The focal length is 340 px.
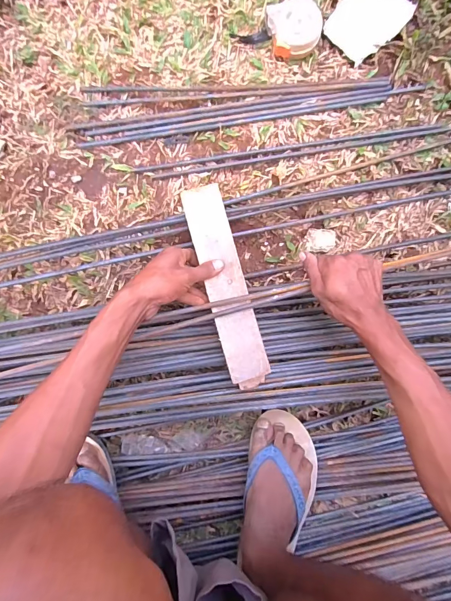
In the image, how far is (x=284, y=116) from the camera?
57.4 centimetres

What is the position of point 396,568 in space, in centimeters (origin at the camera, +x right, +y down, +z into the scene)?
(27.7, 43.5, 55.9)

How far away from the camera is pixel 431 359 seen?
1.727 feet

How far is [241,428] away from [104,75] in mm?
653

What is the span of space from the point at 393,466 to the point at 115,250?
551mm

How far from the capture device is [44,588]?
143 millimetres

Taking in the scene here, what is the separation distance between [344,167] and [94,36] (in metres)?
0.49

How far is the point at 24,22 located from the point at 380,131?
2.134 feet

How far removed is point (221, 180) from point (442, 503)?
20.41 inches

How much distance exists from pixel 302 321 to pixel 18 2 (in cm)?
75.4

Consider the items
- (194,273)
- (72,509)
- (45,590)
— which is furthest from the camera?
(194,273)

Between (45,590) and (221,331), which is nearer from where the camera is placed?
(45,590)

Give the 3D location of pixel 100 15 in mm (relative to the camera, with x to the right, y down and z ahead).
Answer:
(-221, -505, 610)

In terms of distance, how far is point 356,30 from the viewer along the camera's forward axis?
56.3 cm

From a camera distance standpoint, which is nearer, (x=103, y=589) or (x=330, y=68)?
(x=103, y=589)

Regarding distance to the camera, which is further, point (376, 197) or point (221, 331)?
point (376, 197)

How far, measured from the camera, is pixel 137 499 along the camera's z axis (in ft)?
1.79

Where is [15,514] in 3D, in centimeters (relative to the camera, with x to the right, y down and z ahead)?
(-10.4, 10.6, 17.3)

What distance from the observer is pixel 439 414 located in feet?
1.20

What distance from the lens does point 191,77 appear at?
0.58 m

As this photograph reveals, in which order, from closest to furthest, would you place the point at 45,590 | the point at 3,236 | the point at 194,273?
the point at 45,590, the point at 194,273, the point at 3,236

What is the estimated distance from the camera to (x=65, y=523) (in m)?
0.17

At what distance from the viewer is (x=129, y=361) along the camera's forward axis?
1.635 ft
